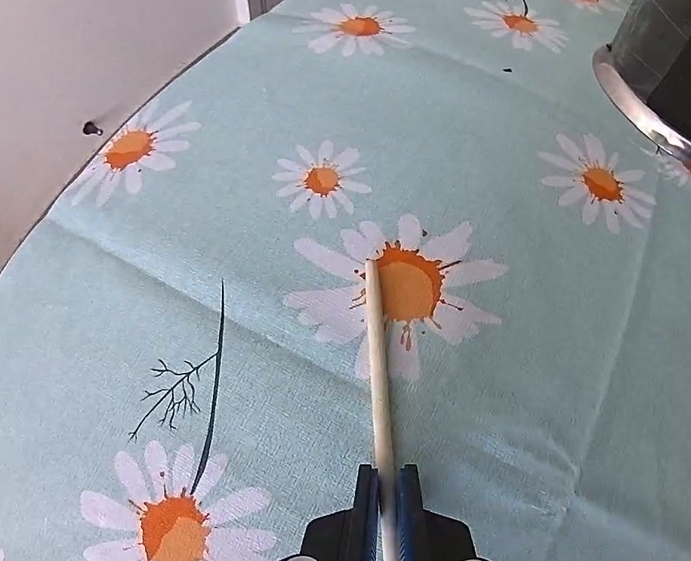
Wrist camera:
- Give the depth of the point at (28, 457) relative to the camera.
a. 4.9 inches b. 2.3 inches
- a
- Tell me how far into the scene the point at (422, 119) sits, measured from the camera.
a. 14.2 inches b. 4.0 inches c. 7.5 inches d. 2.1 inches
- c
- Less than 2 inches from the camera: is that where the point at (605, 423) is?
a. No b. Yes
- a
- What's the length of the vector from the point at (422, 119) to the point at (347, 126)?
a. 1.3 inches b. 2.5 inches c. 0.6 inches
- a
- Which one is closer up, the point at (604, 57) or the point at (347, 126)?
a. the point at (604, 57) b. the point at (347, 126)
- b
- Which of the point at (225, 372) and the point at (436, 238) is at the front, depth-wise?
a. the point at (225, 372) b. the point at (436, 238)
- a
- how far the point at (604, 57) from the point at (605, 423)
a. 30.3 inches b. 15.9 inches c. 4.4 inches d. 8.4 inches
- d
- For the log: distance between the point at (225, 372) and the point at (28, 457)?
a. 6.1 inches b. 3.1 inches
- b
